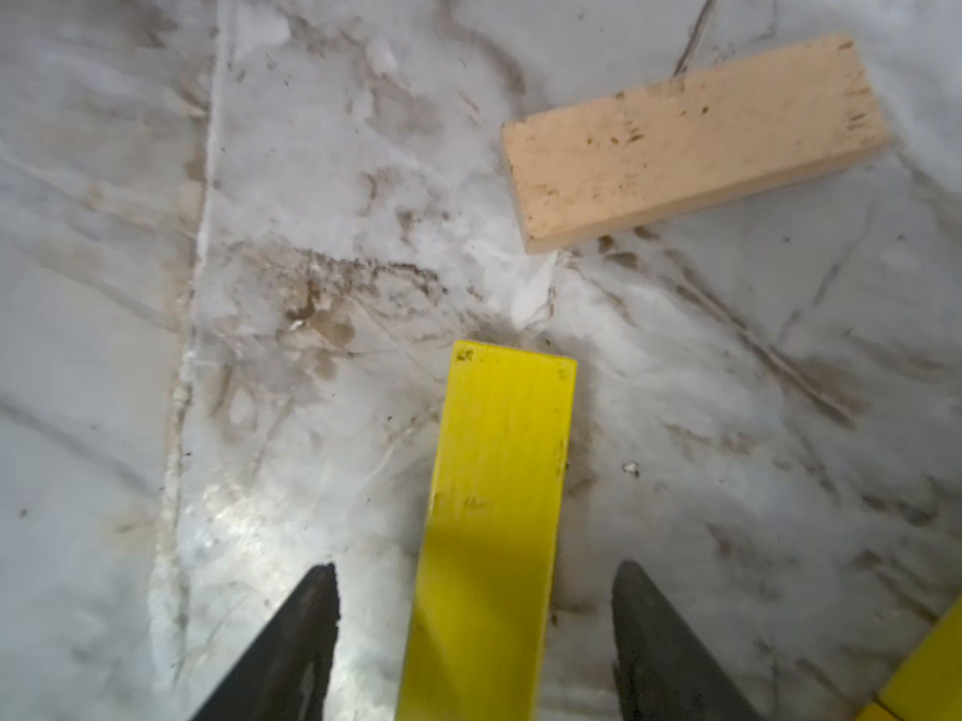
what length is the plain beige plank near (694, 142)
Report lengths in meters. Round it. 0.09
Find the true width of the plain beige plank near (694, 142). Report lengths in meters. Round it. 0.03
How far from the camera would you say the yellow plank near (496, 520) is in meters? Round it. 0.11
